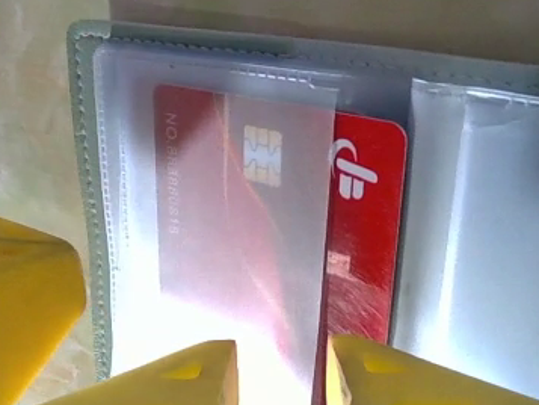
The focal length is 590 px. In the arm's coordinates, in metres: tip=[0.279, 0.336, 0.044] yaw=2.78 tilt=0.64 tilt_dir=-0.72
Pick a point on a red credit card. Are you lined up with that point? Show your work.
Red credit card: at (366, 225)
Spot straight below the gripper: (331, 321)
Offset right in the image ≈ 0.006 m
Offset up in the image ≈ 0.019 m
Image right, in the arm's axes = (cos(yaw), sin(yaw)) = (cos(2.78), sin(2.78)) = (-0.935, 0.354)
Image up, in the arm's axes = (-sin(yaw), cos(yaw)) = (-0.354, -0.935)
Move = offset right × image right + offset up × image up = 0.006 × (-0.935, 0.354) + 0.019 × (-0.354, -0.935) = (-0.012, -0.016) m
Goal = tip + move = (0.279, 0.336) + (-0.012, -0.016) = (0.267, 0.320) m
Length of the move = √((-0.012)² + (-0.016)²) = 0.02000 m
Lined up (within 0.02 m)? 0.02000 ≥ 0.02, so no
